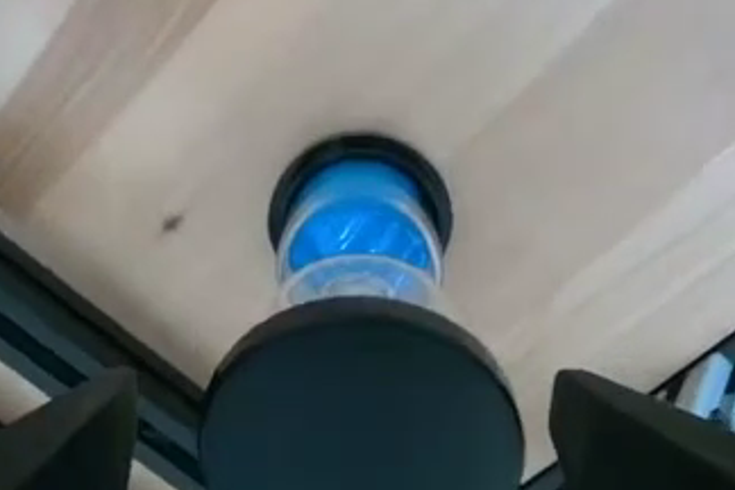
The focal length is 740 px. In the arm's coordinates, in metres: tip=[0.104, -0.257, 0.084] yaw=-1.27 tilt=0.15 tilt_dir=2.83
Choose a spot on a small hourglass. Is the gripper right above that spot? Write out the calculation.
Small hourglass: pixel (359, 243)
Going straight down, the gripper lands at: (341, 395)
Offset right in the picture ~ 0.004 m
Offset up in the picture ~ -0.003 m
Picture right, in the arm's axes = (cos(yaw), sin(yaw)) = (cos(-1.27), sin(-1.27)) = (0.296, -0.955)
Picture up, in the arm's axes = (-sin(yaw), cos(yaw)) = (0.955, 0.296)
Move = offset right * picture right + offset up * picture up = 0.004 * (0.296, -0.955) + (-0.003) * (0.955, 0.296) = (-0.002, -0.005) m
Goal = tip + move = (0.104, -0.257) + (-0.002, -0.005) = (0.102, -0.262) m
Length of the move = sqrt((-0.002)**2 + (-0.005)**2) = 0.005 m
Lined up (within 0.02 m)? 0.005 < 0.02, so yes
